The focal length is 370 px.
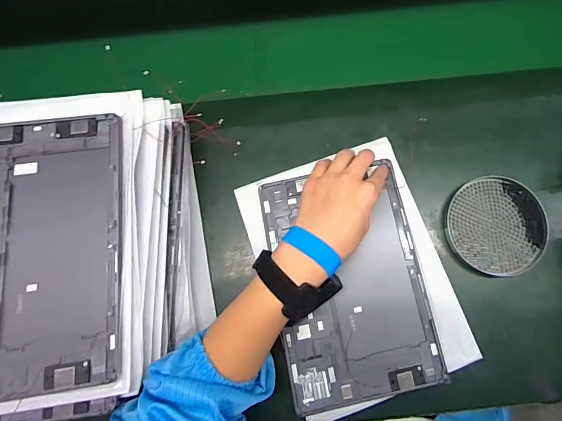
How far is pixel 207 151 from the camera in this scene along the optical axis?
1.582 feet

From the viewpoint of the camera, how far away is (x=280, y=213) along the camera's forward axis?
46.1 cm

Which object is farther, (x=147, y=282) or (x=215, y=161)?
(x=215, y=161)

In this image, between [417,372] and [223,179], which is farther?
[223,179]

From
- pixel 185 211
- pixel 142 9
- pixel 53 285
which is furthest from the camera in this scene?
pixel 142 9

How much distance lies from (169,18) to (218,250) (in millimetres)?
408

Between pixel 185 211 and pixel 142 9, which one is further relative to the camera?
pixel 142 9

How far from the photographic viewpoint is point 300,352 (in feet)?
1.41

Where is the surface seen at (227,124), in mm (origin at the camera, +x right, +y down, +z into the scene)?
(-65, -112, 483)

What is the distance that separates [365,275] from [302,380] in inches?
5.14

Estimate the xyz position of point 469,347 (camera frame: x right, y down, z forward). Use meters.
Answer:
(0.209, 0.150, 0.405)

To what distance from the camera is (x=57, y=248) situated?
1.305ft

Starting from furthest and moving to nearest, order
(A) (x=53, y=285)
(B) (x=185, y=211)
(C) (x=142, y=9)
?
1. (C) (x=142, y=9)
2. (B) (x=185, y=211)
3. (A) (x=53, y=285)

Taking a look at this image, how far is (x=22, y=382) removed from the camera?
37.6 centimetres

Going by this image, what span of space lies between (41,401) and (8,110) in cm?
28.2

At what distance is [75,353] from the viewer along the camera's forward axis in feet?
1.24

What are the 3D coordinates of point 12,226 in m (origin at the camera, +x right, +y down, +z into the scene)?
(-0.253, 0.012, 0.407)

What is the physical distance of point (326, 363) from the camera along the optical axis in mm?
425

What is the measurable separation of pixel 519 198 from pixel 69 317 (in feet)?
1.59

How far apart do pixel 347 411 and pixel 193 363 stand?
0.17m

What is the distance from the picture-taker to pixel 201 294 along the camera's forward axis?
0.45m

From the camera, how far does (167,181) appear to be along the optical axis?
43.2 centimetres

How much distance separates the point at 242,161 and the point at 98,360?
0.24 meters
